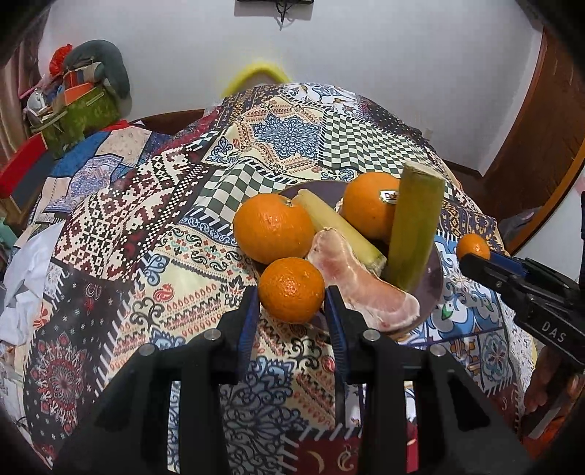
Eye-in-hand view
The brown plate at pixel (x=433, y=288) — depth? Report lengths in cm. Answer in a sentence. The picture puts the brown plate at pixel (x=433, y=288) at a depth of 17.7 centimetres.
The small mandarin at pixel (x=291, y=289) vs the patterned quilt at pixel (x=153, y=234): is the first one nearer the camera? yep
From the pale stalk at pixel (x=339, y=228), how far is the small mandarin at pixel (x=291, y=289)? Report lengths in cm. Answer in a sentence. The distance from the pale stalk at pixel (x=339, y=228) to the small mandarin at pixel (x=291, y=289) is 9.3 centimetres.
Pixel (x=419, y=384) — depth? Report lengths in cm. Answer in a sentence. The scene depth at pixel (x=419, y=384) is 5.5 centimetres.
How far are the patterned quilt at pixel (x=153, y=234) and the brown plate at pixel (x=433, y=288) from each other? Report lengths in cm. Answer in a sentence. Taking depth into account, the patterned quilt at pixel (x=153, y=234) and the brown plate at pixel (x=433, y=288) are 26.8 centimetres apart.
what is distance of the pale stalk at pixel (x=339, y=228) to the camera
Report lengths in cm. Answer in a sentence. From the look of it, the pale stalk at pixel (x=339, y=228) is 18.7 centimetres from the camera.
How long would a straight line from the peeled pomelo segment at pixel (x=361, y=285) to pixel (x=399, y=409) be? Report lengths in cm. Answer in a sentence. The straight-line distance between the peeled pomelo segment at pixel (x=361, y=285) and pixel (x=399, y=409) is 11.7 centimetres.
How much is the distance from pixel (x=225, y=58) to pixel (x=419, y=384)? Report lengths in cm. Answer in a sentence. A straight line from pixel (x=225, y=58) to pixel (x=419, y=384) would be 142.3 centimetres long.
